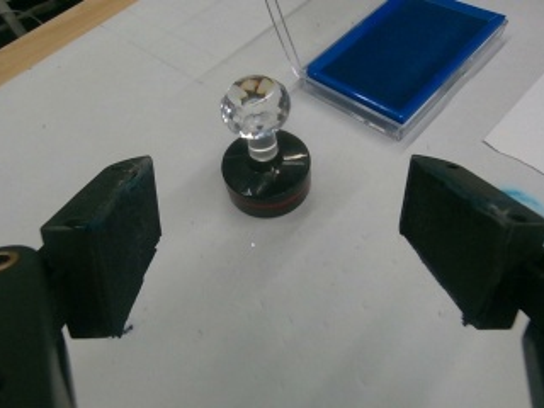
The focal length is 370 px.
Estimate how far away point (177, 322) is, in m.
0.195
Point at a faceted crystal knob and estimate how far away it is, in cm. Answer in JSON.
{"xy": [255, 101], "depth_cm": 17.3}
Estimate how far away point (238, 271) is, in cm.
20.6
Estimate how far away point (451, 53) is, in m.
0.259
